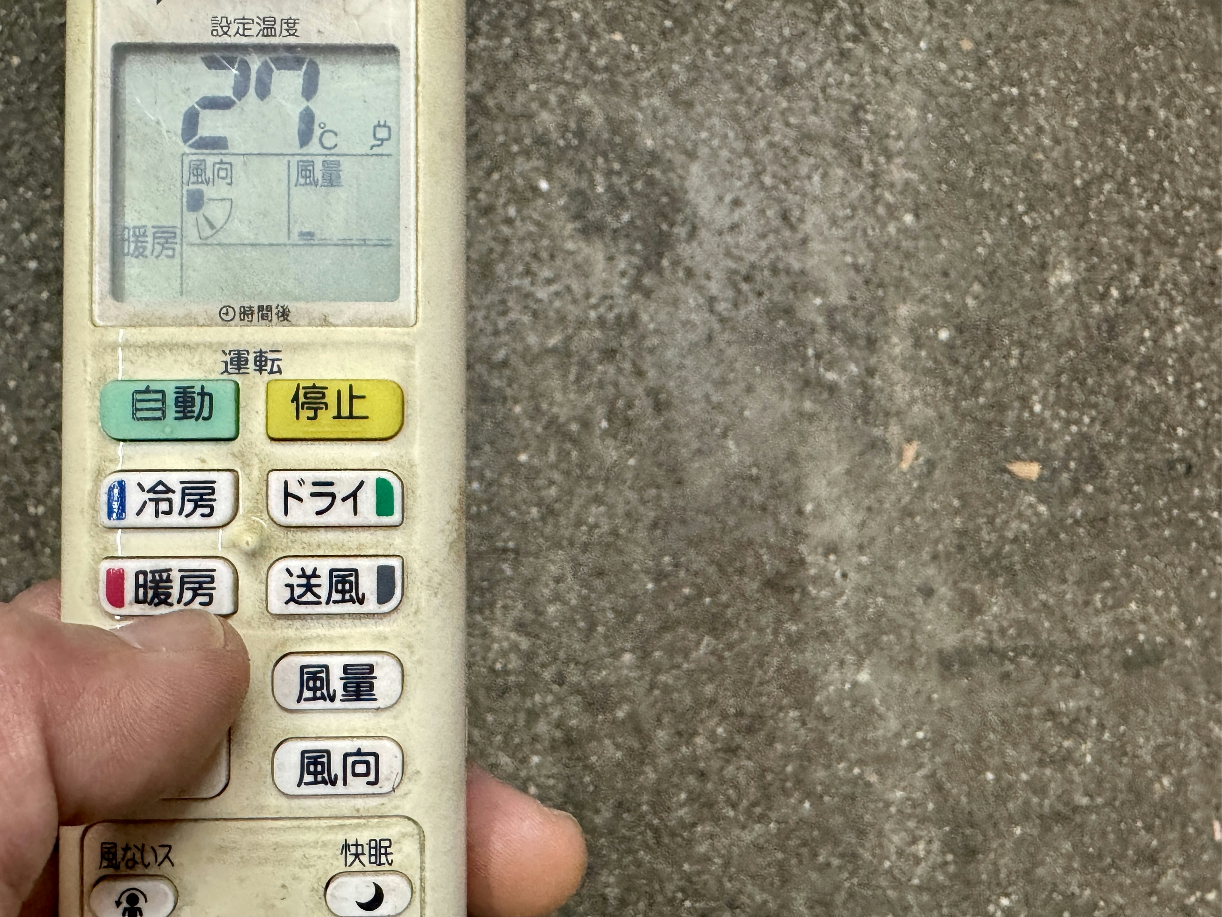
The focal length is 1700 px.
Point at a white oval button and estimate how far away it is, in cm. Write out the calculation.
Position in the image: (166, 585)
Opposite edges: (98, 587), (235, 585)
Size in pixels = √((235 - 98)² + (587 - 585)²) = 137 px
Physical size ≈ 2.0 cm
Depth = focal length × physical size / size in pixels = 1700 × 2.0 / 137 = 24.8 cm
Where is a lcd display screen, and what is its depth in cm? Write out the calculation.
Position in the image: (254, 173)
Opposite edges: (113, 175), (398, 173)
Size in pixels = √((398 - 113)² + (175 - 173)²) = 285 px
Physical size ≈ 4.3 cm
Depth = focal length × physical size / size in pixels = 1700 × 4.3 / 285 = 25.6 cm
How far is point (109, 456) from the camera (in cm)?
25.1
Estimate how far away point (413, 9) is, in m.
0.255
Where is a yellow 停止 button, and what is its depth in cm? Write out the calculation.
Position in the image: (334, 408)
Opposite edges: (268, 408), (402, 408)
Size in pixels = 402 - 268 = 134 px
Physical size ≈ 2.0 cm
Depth = focal length × physical size / size in pixels = 1700 × 2.0 / 134 = 25.4 cm
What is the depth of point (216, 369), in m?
0.251
